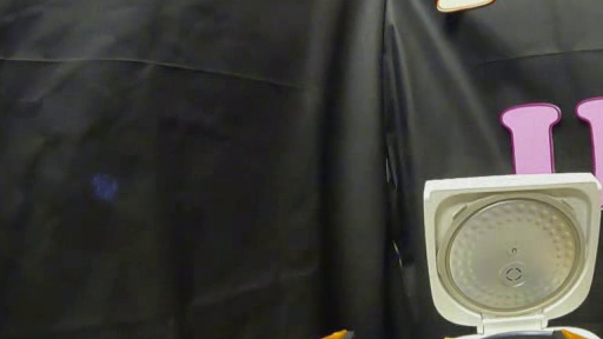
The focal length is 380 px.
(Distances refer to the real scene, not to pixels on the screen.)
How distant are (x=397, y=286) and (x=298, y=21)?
2.521ft

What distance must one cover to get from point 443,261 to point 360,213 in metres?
0.387

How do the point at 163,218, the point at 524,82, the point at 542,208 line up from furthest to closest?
1. the point at 524,82
2. the point at 163,218
3. the point at 542,208

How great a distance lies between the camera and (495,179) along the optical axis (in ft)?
1.398

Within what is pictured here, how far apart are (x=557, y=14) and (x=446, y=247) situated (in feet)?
2.342

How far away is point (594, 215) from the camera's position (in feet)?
1.224

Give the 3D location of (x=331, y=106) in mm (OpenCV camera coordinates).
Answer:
(66, -165, 870)

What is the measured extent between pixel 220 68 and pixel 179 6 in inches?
5.64

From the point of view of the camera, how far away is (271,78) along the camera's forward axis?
27.52 inches

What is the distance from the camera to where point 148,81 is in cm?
51.7

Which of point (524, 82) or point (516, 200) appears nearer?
point (516, 200)

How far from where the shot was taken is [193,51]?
572mm

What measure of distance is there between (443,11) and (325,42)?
1.271 ft

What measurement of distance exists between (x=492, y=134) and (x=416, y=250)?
0.389 metres

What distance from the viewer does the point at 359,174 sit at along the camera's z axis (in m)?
0.864

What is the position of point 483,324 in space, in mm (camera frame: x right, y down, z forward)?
(251, 270, 472)

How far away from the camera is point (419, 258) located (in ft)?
2.974

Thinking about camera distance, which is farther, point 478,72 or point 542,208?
point 478,72

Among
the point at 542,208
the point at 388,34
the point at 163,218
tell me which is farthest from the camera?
the point at 388,34

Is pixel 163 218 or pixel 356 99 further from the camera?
pixel 356 99

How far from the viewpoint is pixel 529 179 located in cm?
40.3

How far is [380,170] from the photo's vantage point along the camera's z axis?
0.905m

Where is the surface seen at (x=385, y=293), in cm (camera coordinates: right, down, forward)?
(19.2, 35.3, 88.2)
